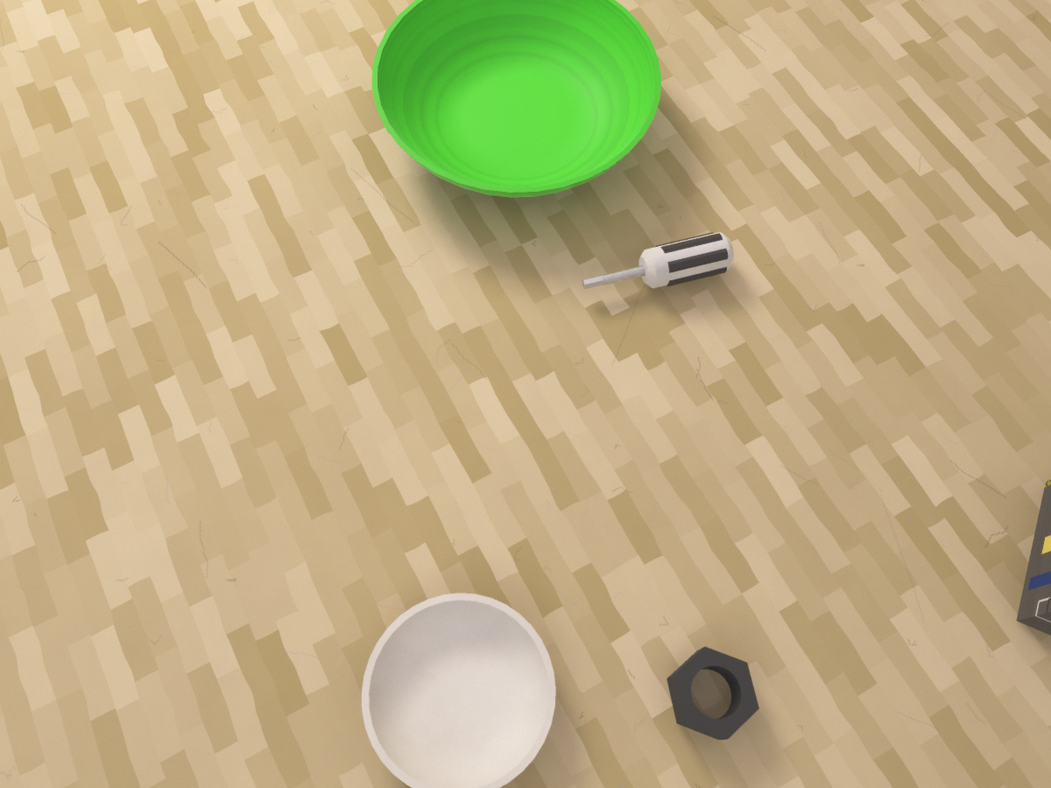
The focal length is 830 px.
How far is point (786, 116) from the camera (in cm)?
48.7
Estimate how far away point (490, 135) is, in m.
0.474
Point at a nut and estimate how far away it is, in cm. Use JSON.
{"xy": [736, 683], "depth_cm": 35.0}
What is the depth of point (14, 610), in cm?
37.0
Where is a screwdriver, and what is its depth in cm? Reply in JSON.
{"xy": [676, 262], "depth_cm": 42.2}
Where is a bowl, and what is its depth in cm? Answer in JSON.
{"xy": [516, 90], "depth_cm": 48.7}
